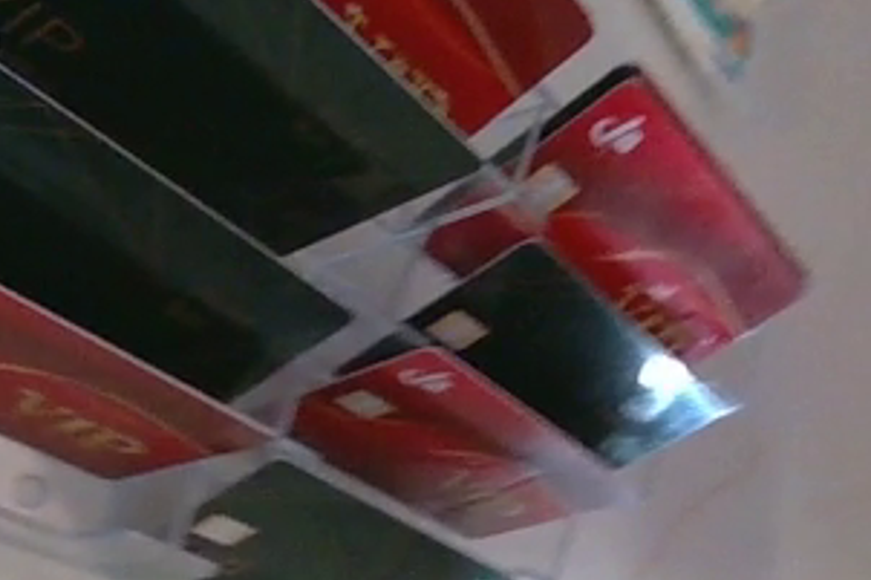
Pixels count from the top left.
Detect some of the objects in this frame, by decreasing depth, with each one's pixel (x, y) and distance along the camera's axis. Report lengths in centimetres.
- red card: [422, 428], 24.7 cm
- black card: [526, 321], 23.5 cm
- red card: [621, 186], 22.7 cm

